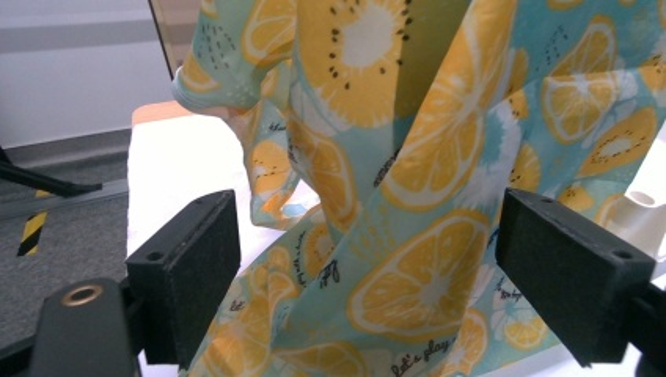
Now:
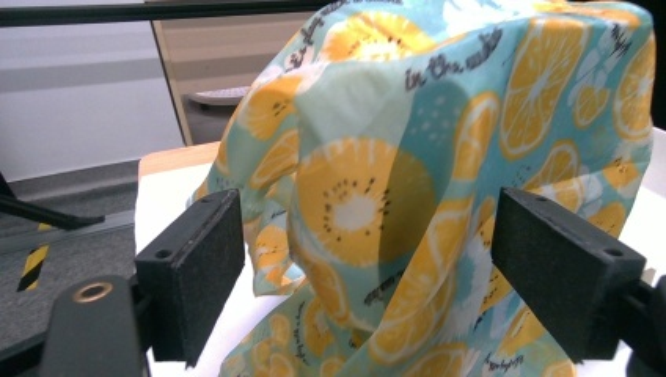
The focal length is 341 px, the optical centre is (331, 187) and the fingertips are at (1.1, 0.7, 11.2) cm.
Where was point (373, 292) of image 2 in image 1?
[385, 166]
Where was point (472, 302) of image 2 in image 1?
[500, 170]
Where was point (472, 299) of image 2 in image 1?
[499, 166]
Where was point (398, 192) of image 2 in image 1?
[422, 4]
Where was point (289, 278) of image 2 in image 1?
[289, 214]
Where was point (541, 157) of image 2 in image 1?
[579, 27]
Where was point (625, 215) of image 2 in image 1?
[657, 128]
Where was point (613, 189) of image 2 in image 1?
[648, 90]
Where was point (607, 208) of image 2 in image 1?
[640, 112]
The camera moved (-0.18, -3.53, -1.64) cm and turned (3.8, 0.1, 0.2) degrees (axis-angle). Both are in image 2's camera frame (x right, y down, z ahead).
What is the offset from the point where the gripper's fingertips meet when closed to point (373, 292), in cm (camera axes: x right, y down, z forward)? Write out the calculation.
Match in image 1: (385, 166)
Lens distortion: small
Without the rotation = (385, 166) rotated by (-3.8, -0.1, -0.2) degrees = (384, 188)
Shift in y = 188 − 292 = -104 px
Pixels from centre = 188 − 187 = 1 px
Depth = (focal length × move down − pixels from centre × move ahead) / shift = (341 × (-3.53) − 1 × (-1.64)) / (-104) = (-1203.73 − (-1.64)) / (-104) = -1202.09 / (-104) = 11.6 cm
Right of the camera = (x − centre x) × depth / focal length = (373 − 331) × 11.6 / 341 = 1.4 cm
Down from the camera = (y − centre y) × depth / focal length = (292 − 187) × 11.6 / 341 = 3.6 cm
Offset = (right, down, depth) − fingertips = (1.4, 3.6, 11.6) − (1.1, 0.7, 11.2) = (0.3, 2.9, 0.4) cm
Between the fingers? no
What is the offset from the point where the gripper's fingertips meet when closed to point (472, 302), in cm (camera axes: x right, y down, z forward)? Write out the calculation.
Match in image 1: (500, 170)
Lens distortion: small
Without the rotation = (500, 170) rotated by (-3.8, -0.1, -0.2) degrees = (499, 192)
Shift in y = 192 − 302 = -110 px
Pixels from centre = 192 − 187 = 5 px
Depth = (focal length × move down − pixels from centre × move ahead) / shift = (341 × (-3.53) − 5 × (-1.64)) / (-110) = (-1203.73 − (-8.2)) / (-110) = -1195.53 / (-110) = 10.9 cm
Right of the camera = (x − centre x) × depth / focal length = (472 − 331) × 10.9 / 341 = 4.5 cm
Down from the camera = (y − centre y) × depth / focal length = (302 − 187) × 10.9 / 341 = 3.7 cm
Offset = (right, down, depth) − fingertips = (4.5, 3.7, 10.9) − (1.1, 0.7, 11.2) = (3.4, 3.0, -0.3) cm
Between the fingers? no
